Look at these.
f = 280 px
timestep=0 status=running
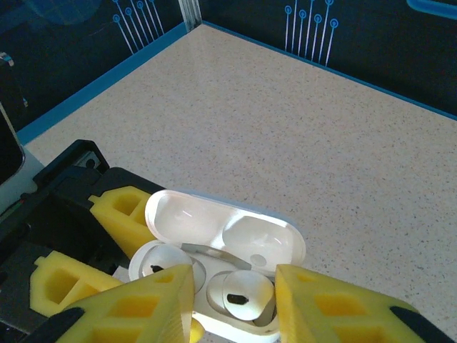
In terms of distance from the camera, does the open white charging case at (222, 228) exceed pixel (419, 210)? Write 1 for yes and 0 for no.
0

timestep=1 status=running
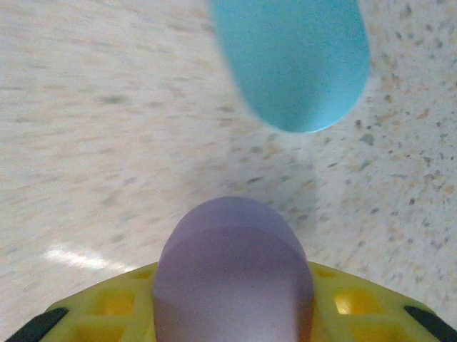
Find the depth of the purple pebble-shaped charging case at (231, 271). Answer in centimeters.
about 6.3 centimetres

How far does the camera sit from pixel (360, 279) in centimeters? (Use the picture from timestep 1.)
about 7.4 centimetres

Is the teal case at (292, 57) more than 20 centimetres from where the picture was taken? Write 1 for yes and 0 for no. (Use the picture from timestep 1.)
0

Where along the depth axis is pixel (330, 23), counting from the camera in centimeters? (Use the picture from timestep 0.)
about 55.7 centimetres

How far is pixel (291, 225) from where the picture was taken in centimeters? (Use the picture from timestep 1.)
about 11.8 centimetres

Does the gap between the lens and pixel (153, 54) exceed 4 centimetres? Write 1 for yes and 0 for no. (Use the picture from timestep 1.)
1

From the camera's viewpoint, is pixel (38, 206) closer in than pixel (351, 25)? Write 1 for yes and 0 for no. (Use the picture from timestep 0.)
1

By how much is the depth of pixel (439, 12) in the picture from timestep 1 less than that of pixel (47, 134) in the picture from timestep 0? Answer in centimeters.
51.0 centimetres

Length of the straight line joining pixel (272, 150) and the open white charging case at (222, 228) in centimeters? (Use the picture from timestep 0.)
about 41.5 centimetres

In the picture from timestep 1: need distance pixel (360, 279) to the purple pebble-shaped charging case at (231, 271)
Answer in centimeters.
about 3.6 centimetres

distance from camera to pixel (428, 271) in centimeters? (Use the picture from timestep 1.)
about 11.7 centimetres

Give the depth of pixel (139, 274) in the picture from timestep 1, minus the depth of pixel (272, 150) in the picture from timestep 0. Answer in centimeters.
-42.1 centimetres

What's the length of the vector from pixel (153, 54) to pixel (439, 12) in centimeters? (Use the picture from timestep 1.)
about 10.3 centimetres

